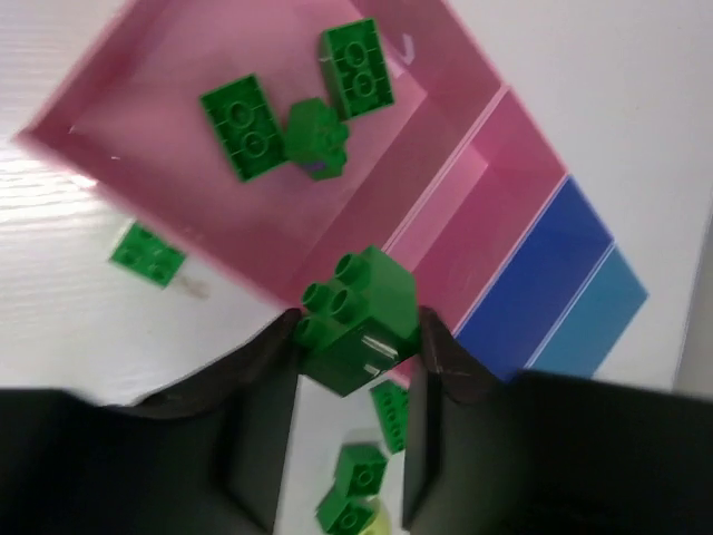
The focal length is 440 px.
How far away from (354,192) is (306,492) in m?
0.228

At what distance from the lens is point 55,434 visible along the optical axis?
1.38 inches

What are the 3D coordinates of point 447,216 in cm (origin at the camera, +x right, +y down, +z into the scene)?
(6.7, -4.0, 32.1)

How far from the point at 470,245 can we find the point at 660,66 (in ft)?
0.893

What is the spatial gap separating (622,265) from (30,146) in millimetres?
365

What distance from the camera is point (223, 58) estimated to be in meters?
0.230

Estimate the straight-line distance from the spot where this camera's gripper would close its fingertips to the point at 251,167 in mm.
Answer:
119

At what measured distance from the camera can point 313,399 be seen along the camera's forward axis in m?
0.316

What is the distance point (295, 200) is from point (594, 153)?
275 mm

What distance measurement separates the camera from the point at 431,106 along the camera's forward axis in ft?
0.895

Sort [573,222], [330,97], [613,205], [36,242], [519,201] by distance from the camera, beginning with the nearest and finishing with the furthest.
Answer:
1. [36,242]
2. [330,97]
3. [519,201]
4. [573,222]
5. [613,205]

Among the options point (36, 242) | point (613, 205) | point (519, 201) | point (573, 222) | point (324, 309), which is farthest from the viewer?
point (613, 205)

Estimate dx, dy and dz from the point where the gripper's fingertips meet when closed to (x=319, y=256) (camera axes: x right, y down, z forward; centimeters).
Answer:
(-1.7, -2.6, 12.1)

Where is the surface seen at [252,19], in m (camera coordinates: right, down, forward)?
(-0.056, -0.134, 0.231)

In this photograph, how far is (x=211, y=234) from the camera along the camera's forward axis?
251 millimetres

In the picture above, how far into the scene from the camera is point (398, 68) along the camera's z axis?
0.897ft

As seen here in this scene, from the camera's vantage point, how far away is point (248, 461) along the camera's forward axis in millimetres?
71

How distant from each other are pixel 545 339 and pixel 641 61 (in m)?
0.265

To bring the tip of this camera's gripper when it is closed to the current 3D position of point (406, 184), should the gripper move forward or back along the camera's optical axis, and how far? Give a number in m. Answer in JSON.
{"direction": "forward", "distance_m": 0.094}

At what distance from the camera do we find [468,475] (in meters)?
0.030

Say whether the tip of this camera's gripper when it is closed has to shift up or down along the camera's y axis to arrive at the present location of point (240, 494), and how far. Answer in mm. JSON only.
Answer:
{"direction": "down", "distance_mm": 20}

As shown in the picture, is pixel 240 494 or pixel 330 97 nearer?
pixel 240 494

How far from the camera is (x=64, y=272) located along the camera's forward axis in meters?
0.227

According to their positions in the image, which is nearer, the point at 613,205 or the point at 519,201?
the point at 519,201

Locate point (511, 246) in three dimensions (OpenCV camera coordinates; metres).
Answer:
(0.094, -0.015, 0.265)

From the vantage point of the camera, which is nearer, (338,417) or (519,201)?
(519,201)

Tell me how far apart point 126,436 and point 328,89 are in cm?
24.7
